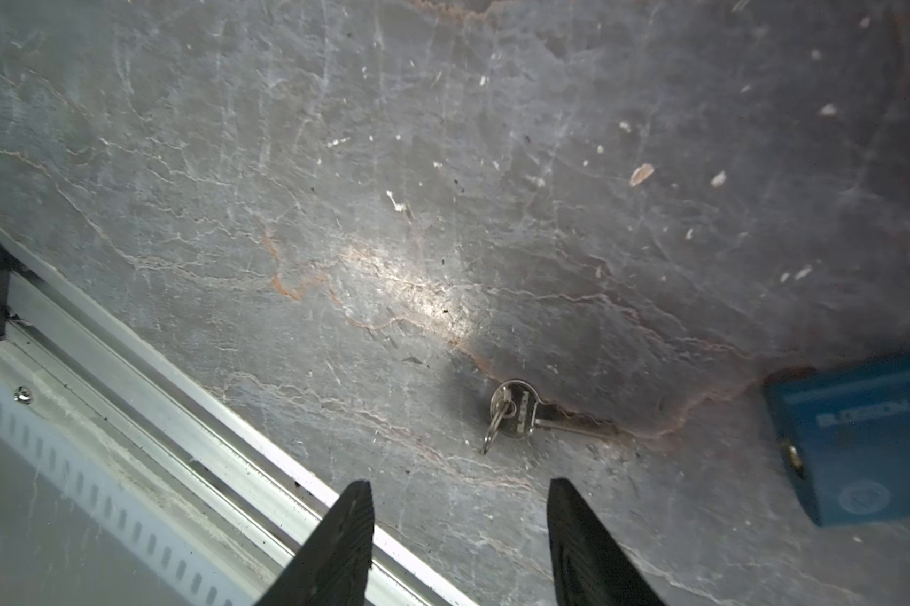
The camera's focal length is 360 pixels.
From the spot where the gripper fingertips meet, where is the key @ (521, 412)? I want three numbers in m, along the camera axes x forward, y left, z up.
(0.030, -0.022, 0.015)
